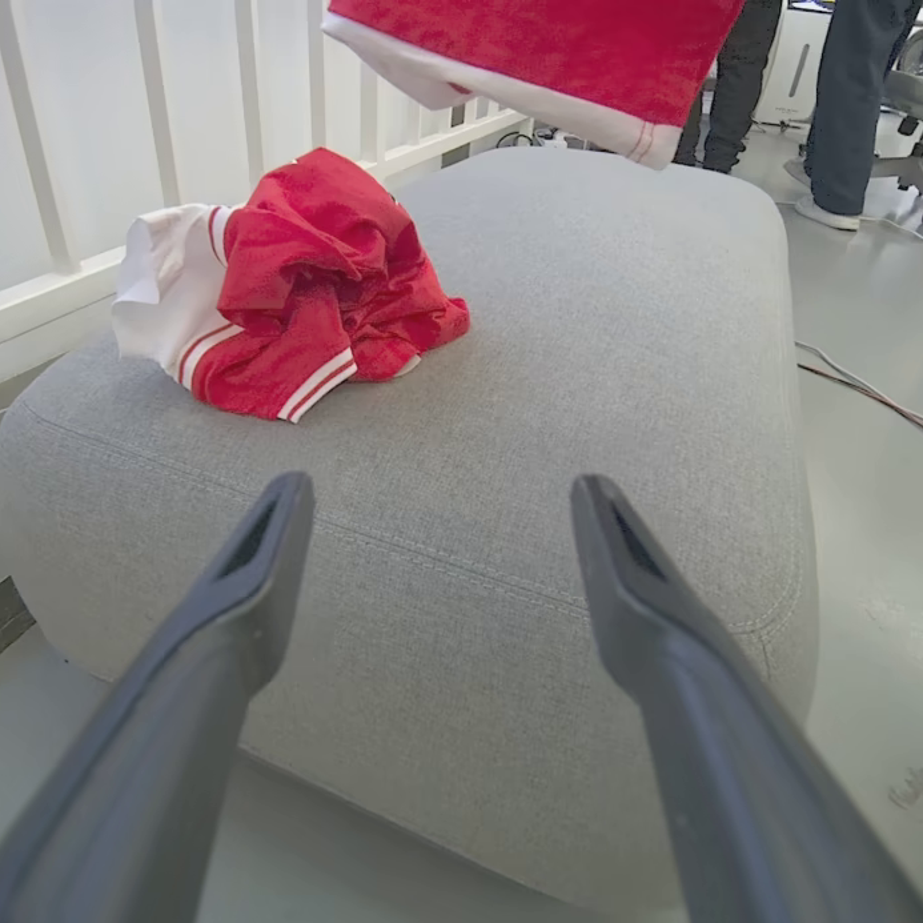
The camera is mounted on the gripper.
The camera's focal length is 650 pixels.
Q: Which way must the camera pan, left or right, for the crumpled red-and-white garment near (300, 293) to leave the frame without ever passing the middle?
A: Right.
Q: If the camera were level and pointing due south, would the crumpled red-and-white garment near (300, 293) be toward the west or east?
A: East.
